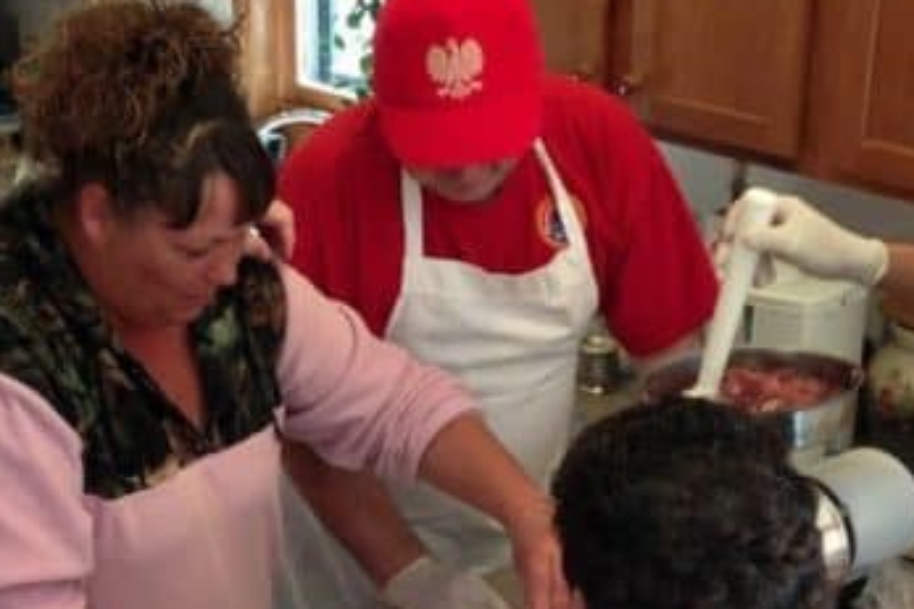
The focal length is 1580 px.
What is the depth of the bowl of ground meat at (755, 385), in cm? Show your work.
Endpoints: (645, 379), (858, 415)
Actual size: about 28.8 cm
Size in pixels = sqrt((858 - 645)^2 + (415 - 379)^2) = 216 px
Distance from the camera = focal length * actual size / size in pixels = 1580 * 28.8 / 216 = 210.7 cm
